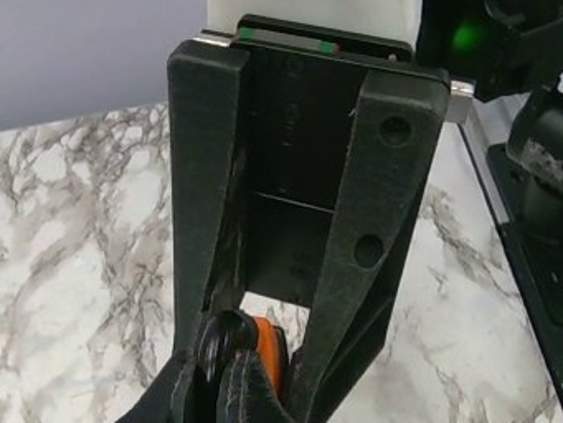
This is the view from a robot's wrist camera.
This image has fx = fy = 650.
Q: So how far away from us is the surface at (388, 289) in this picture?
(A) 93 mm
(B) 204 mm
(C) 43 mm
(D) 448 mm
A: (B) 204 mm
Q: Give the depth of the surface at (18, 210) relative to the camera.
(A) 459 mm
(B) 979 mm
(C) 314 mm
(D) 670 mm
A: (D) 670 mm
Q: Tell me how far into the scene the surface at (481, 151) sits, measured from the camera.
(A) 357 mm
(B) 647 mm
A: (B) 647 mm
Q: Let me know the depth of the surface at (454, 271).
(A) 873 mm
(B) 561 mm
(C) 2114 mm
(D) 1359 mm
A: (B) 561 mm
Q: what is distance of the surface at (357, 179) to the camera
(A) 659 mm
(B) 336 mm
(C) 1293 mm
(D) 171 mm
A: (D) 171 mm
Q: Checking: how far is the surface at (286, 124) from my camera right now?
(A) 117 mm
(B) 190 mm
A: (B) 190 mm
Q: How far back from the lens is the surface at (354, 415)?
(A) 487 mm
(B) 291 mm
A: (A) 487 mm
